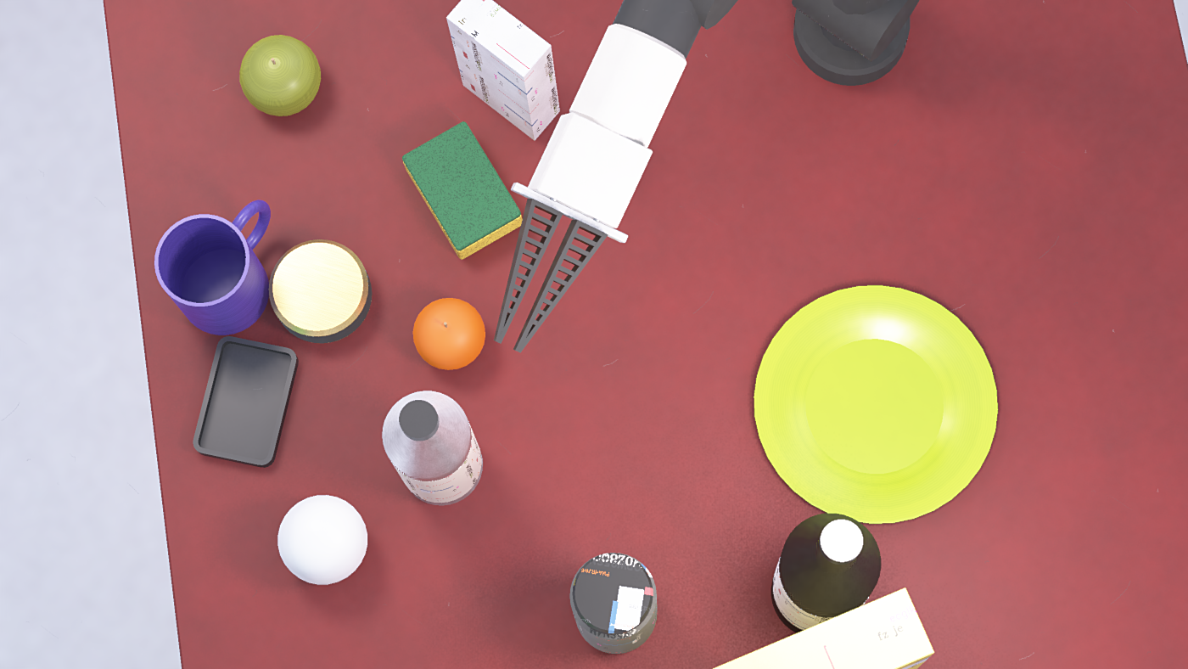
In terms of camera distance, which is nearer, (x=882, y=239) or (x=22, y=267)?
(x=882, y=239)

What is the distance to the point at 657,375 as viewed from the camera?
2.085 meters

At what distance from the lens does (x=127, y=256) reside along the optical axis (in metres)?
3.111

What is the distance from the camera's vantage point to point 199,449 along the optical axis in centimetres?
207.0

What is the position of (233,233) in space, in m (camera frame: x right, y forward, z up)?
(-0.301, 2.045, 0.084)

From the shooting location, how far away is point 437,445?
1904 mm

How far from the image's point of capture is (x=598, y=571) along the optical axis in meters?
1.909

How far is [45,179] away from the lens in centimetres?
313.7

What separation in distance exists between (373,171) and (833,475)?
478mm

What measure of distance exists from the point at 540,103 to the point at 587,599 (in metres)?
0.435

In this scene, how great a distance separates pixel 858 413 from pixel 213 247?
0.571 meters

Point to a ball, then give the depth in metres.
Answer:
(322, 539), 1.988 metres

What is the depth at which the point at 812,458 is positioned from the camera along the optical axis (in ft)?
6.748

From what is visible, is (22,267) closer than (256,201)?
No

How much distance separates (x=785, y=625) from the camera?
2.034 metres

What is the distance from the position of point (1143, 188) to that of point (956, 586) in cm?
38.4

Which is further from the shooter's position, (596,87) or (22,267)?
(22,267)

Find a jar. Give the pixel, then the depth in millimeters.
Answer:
[614, 603], 1903 millimeters

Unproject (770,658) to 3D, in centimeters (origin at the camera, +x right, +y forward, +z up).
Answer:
(12.4, 172.9, -22.9)
